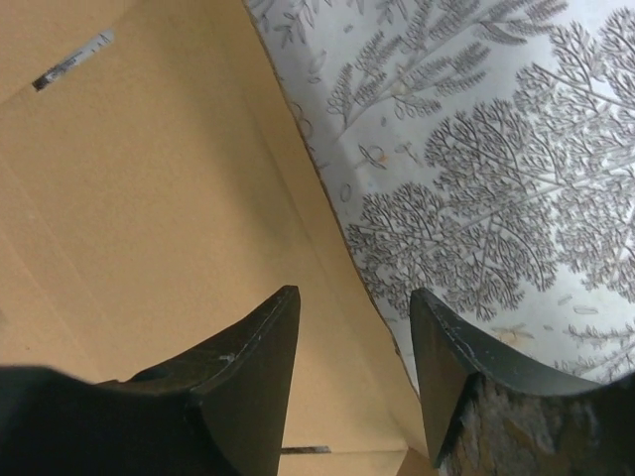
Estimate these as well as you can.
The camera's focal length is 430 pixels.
Depth reading at the spot at <523, 346>, in cm? A rough figure will do.
18 centimeters
how far is the spot at <383, 370> from the spot at <387, 287> in real life
Answer in cm. A rough figure will do.
4 centimeters
Let me know the depth of the spot at <619, 252>. Answer in cm. A rough figure will do.
15 centimeters
Which of the two, the spot at <521, 388> or the spot at <178, 192>, is further from the camera?
the spot at <178, 192>
Tell me the distance between the camera and the spot at <387, 287>. Answer in cm. A rough figure will do.
18 centimeters
Please report the distance between the lens and the spot at <383, 370>. Answer in cm. A rough figure will do.
20 centimeters
What's the range from the camera to the spot at <437, 183>, in cm? A rough figure will do.
16 centimeters
